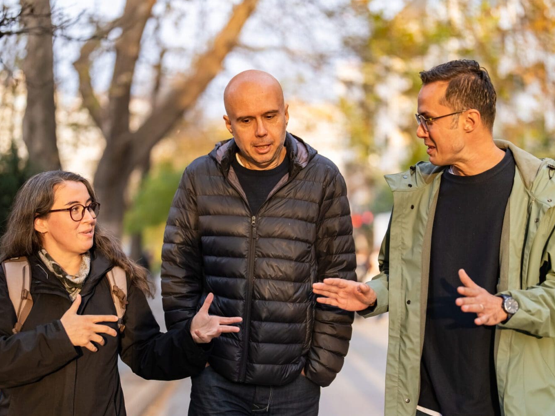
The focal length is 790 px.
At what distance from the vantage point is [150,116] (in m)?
14.3

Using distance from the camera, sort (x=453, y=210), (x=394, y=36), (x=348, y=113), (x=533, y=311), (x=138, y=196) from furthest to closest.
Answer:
(x=138, y=196), (x=348, y=113), (x=394, y=36), (x=453, y=210), (x=533, y=311)

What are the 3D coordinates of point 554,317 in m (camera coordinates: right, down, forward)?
(1.03, 0.41, 2.94)

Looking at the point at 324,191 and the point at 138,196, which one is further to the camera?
the point at 138,196

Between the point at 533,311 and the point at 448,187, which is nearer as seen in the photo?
the point at 533,311

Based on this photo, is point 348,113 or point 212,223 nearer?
point 212,223

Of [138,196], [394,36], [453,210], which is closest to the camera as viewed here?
[453,210]

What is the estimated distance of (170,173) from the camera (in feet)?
114

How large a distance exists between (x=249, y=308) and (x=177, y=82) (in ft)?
45.5

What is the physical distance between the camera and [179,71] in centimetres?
1674

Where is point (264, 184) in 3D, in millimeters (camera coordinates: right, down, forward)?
(-64, -112, 3778)

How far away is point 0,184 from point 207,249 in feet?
24.4

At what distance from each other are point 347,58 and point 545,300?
12937 mm

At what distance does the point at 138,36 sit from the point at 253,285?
34.0 feet

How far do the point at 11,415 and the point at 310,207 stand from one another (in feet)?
5.16

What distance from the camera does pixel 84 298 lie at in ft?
10.4

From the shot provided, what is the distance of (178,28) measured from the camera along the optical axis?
1313 cm

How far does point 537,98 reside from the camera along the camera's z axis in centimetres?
1184

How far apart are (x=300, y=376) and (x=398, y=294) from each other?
642mm

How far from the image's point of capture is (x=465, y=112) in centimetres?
330

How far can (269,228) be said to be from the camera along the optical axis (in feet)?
11.9

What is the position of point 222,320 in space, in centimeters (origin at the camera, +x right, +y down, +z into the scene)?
(-23, 46, 326)

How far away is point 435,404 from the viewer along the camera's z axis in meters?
3.29
